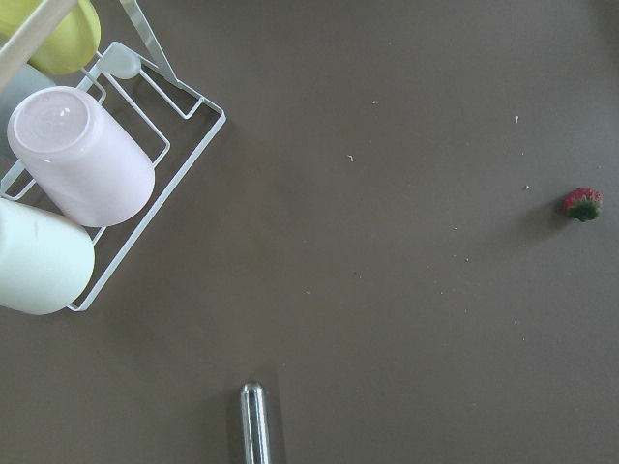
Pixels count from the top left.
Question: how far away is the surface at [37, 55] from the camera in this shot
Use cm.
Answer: 33.2

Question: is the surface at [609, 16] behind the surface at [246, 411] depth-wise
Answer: yes

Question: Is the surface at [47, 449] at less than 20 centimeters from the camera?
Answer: no

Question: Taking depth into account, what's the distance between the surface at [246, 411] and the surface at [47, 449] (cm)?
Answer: 17.6

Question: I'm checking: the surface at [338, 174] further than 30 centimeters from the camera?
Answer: yes

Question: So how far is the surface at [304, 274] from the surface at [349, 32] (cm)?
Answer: 25.2

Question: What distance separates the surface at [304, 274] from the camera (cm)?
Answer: 42.2

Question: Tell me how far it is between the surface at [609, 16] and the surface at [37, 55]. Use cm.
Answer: 55.5

